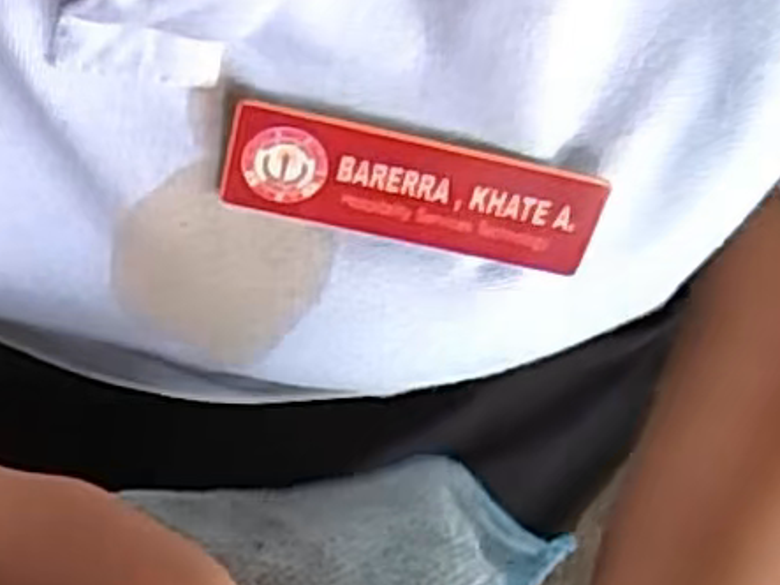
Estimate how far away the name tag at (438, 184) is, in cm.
21.1
